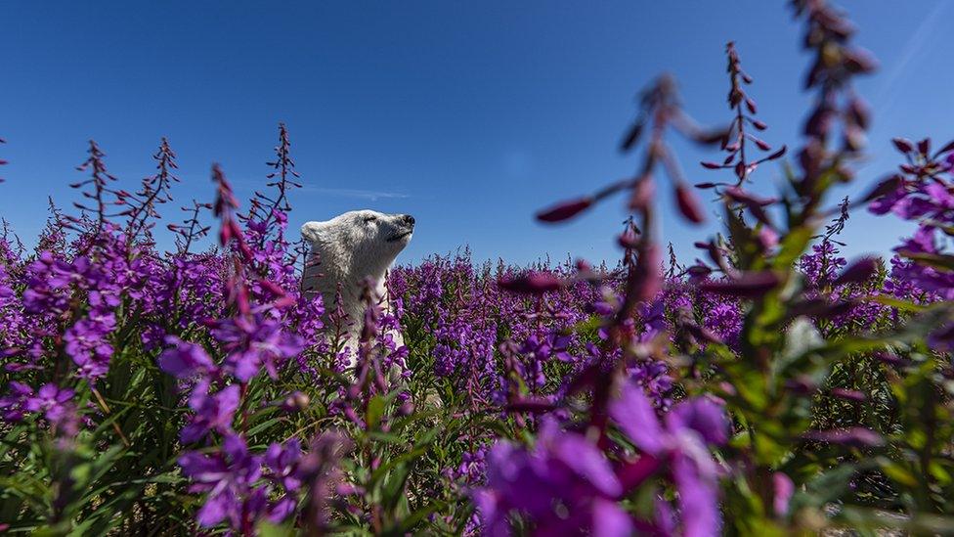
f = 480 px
### Work out how far the white polar bear @ (x=354, y=260) is from the camera's viewpoint. Use mm. Number only.
2348

### Would the surface at (x=662, y=458) be more than 300 mm from the camera in this shot?
yes

### Give an estimate of the distance between the surface at (x=920, y=207) and the white polar bear @ (x=354, y=260). Use mm. Number only.
2044

### Distance of the surface at (x=920, y=207) from the lens? Use mm. Number only.
773

